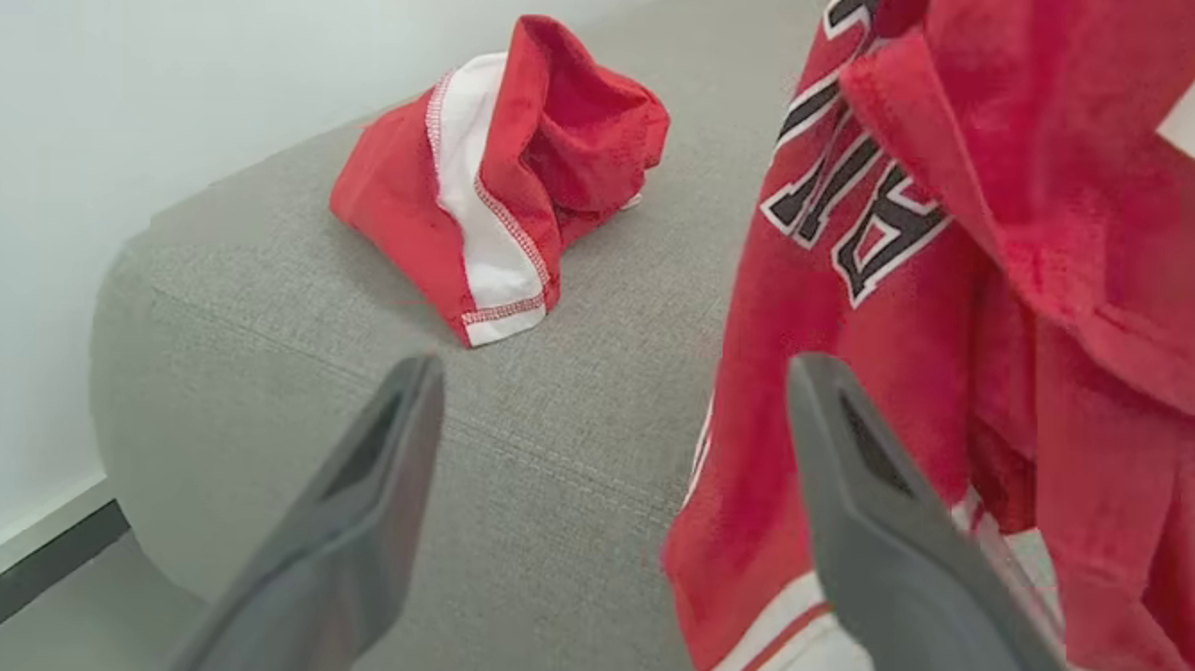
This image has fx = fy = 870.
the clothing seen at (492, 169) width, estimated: 6 in
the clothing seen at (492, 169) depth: 15 in
